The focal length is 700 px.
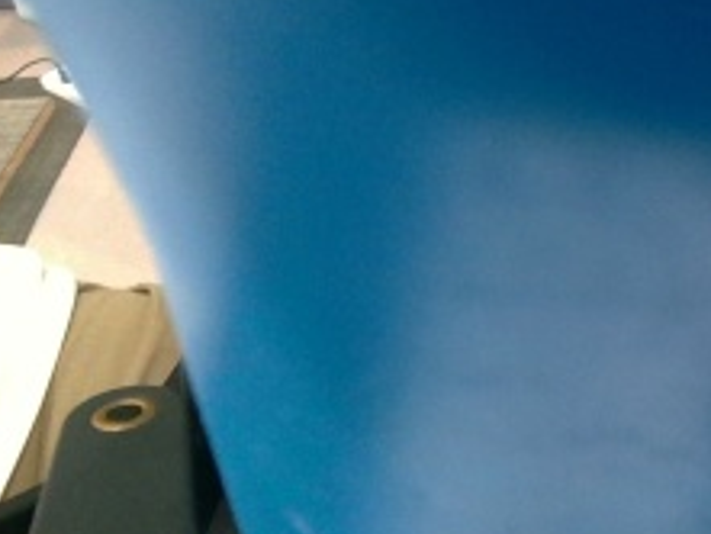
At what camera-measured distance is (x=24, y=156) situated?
1.571 m

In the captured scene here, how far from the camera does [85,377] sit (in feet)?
1.289

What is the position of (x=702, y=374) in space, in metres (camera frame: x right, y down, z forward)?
(0.024, 0.007, 0.046)

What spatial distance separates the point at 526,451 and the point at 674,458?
1.0cm

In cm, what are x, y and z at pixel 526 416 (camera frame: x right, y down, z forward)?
(1.2, 1.1, 5.0)

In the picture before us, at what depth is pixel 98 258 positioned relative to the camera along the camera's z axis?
1.327m

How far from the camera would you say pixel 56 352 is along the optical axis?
39.8cm

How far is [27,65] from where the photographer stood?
6.100 feet

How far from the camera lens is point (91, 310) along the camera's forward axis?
42.7cm

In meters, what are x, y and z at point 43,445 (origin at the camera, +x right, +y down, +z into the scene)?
(-0.159, 0.092, 0.379)

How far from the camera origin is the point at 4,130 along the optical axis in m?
1.655

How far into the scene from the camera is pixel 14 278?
424 mm

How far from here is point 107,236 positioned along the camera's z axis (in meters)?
1.362
